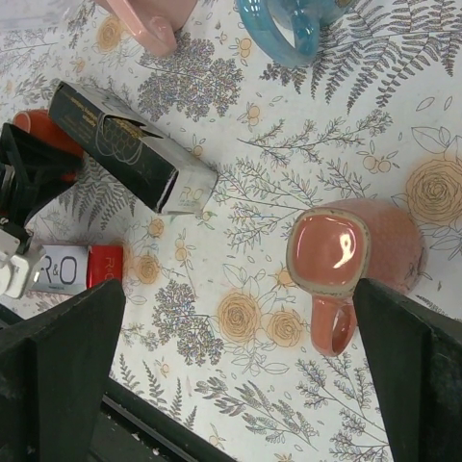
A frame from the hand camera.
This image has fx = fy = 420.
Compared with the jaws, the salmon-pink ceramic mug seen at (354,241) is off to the right.
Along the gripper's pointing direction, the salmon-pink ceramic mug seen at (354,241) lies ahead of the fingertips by 4.2 cm.
